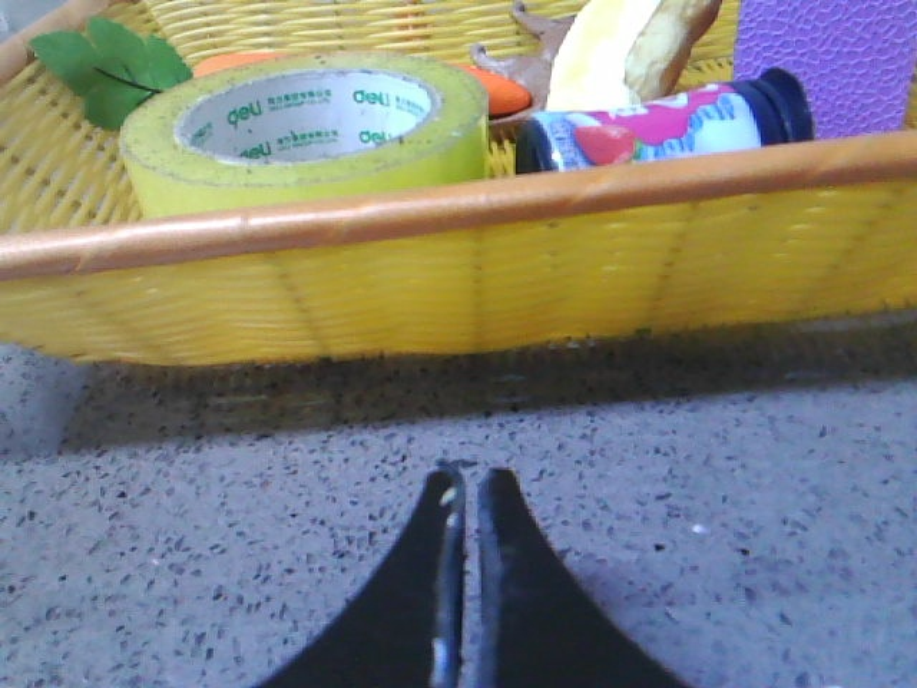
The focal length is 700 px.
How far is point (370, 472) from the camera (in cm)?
19.1
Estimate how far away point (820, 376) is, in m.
0.206
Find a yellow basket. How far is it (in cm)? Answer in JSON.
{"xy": [781, 232], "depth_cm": 15.4}
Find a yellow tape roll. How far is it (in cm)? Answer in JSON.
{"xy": [301, 128], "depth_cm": 26.0}
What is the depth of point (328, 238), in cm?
14.5
